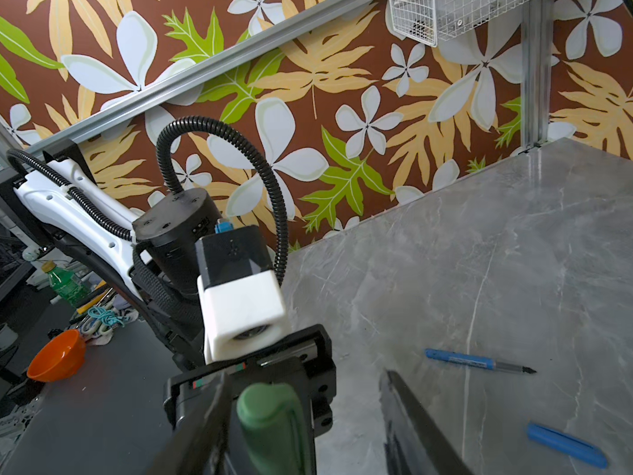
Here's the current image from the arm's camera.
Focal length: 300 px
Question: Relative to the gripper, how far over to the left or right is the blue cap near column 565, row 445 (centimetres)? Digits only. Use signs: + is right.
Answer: +26.0

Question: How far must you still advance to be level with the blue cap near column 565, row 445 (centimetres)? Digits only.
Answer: 10.4

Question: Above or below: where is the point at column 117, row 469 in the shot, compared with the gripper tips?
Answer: Below.

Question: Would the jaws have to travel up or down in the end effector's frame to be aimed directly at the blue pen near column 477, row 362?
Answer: down

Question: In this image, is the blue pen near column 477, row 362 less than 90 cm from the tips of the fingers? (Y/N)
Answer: Y.

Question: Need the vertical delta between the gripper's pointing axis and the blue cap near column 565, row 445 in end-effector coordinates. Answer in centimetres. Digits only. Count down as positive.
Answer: +23.0

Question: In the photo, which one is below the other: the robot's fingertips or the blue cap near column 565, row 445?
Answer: The blue cap near column 565, row 445.

